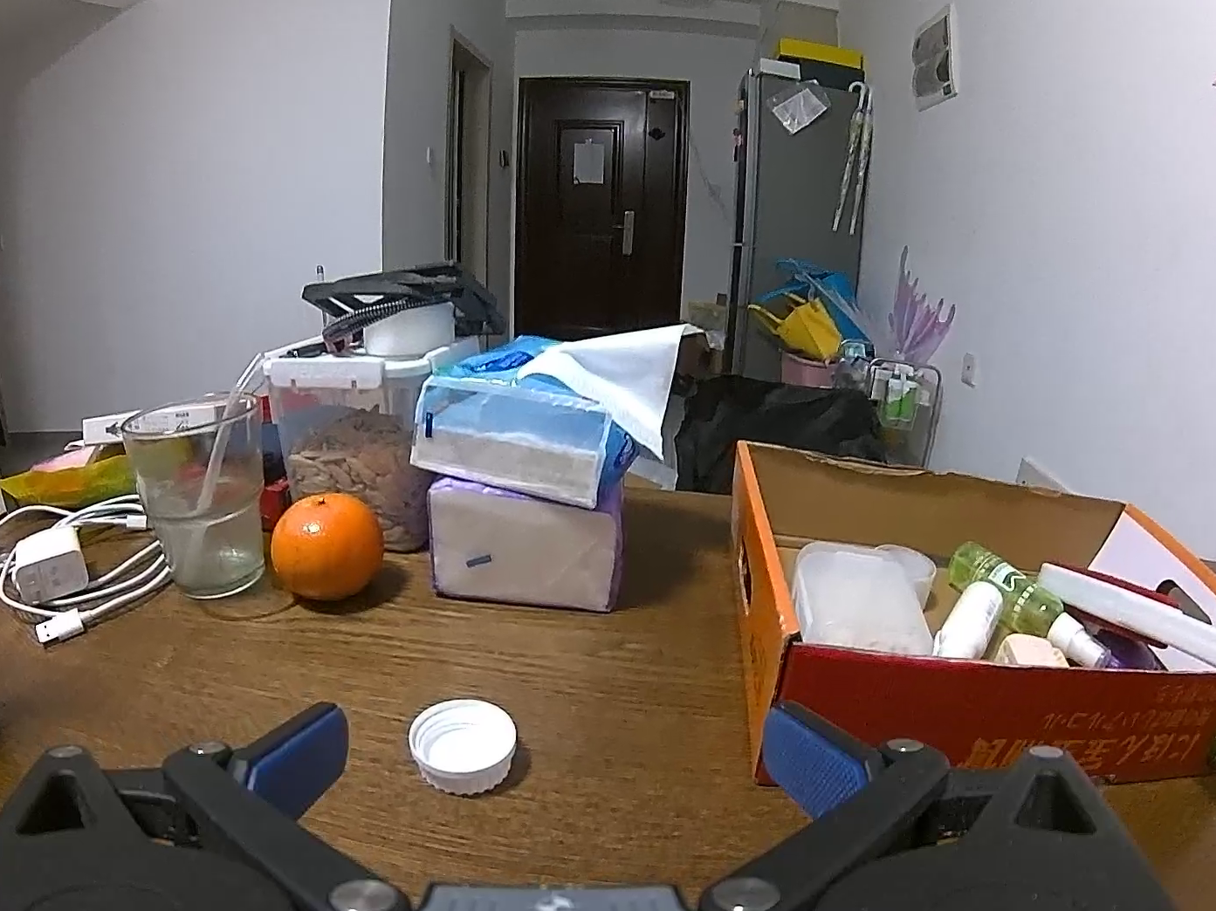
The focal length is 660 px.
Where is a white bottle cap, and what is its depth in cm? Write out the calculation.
Pixel: (463, 744)
Edges: (408, 747), (518, 747)
Size in pixels = 518 − 408 = 110 px
Actual size ≈ 4.1 cm
Depth = focal length × actual size / size in pixels = 660 × 4.1 / 110 = 24.6 cm
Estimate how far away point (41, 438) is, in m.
2.837
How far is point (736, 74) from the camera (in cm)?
342.5
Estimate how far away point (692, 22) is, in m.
3.250
